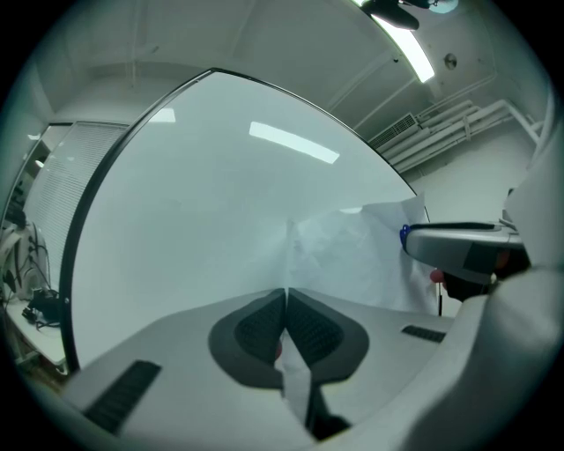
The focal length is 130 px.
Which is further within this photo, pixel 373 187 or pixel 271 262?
pixel 373 187

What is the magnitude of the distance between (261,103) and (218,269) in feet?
0.840

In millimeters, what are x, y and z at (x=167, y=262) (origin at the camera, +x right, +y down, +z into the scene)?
(-85, 28, 78)

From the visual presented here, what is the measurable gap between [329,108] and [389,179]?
178.3cm

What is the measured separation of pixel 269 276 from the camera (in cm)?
10.9

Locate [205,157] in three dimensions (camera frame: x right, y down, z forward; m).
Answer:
(-0.077, -0.067, 0.114)

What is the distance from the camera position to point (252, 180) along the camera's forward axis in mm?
129

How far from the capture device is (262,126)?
161 mm

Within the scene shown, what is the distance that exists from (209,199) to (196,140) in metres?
0.075

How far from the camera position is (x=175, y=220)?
8.8 centimetres

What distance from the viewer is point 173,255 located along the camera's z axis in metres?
0.081

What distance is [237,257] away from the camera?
0.102 metres

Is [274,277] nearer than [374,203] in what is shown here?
Yes

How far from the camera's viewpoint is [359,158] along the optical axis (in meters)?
0.266

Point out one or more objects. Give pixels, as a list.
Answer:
- paper [352, 256]

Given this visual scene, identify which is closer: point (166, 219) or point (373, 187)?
point (166, 219)

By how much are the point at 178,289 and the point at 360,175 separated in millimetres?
317

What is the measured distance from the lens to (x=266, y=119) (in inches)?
6.70
